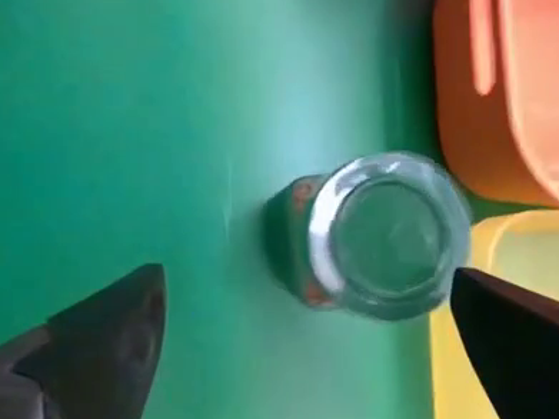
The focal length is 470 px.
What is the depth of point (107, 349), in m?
0.076
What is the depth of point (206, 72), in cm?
22.7
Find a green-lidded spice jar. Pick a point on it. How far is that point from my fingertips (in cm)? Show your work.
Where the fingertips would meet: pixel (314, 286), depth: about 10.9 cm
Green-lidded spice jar: pixel (369, 222), depth: about 11.9 cm
Ahead = object depth - fingertip depth = 11.9 - 10.9 = 1.0 cm
Right of the fingertips: about 1.5 cm
Down from the fingertips: about -1.4 cm
Distance = sqrt(ahead^2 + right^2 + down^2) = sqrt(1.0^2 + 1.5^2 + (-1.4)^2) = 2.3 cm
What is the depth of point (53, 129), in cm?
21.7
